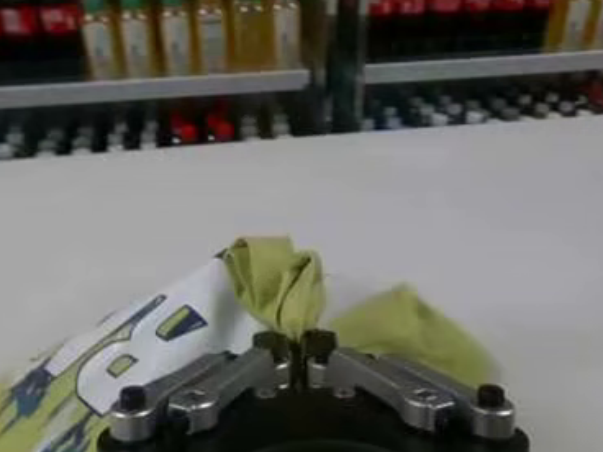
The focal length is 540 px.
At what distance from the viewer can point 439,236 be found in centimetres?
45.1

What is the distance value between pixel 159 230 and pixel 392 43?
82.3cm

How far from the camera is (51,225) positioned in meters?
0.449

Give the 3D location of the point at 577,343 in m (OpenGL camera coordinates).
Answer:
(0.173, -0.073, -0.352)

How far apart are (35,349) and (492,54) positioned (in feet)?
3.545

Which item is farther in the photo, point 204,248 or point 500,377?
point 204,248

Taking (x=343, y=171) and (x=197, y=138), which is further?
(x=197, y=138)

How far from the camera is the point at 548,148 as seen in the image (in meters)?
0.598

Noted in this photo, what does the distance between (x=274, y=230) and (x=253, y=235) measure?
0.019m

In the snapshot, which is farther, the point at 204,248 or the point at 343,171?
the point at 343,171

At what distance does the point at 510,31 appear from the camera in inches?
45.06

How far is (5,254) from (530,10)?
3.643 ft

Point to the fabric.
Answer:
(277,274)

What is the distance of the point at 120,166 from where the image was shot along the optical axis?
0.545m

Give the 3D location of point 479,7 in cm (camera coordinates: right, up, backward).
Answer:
(35.9, 44.4, -109.7)

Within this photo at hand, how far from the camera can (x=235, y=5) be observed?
3.303ft

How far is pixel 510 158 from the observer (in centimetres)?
57.7

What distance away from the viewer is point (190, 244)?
429mm
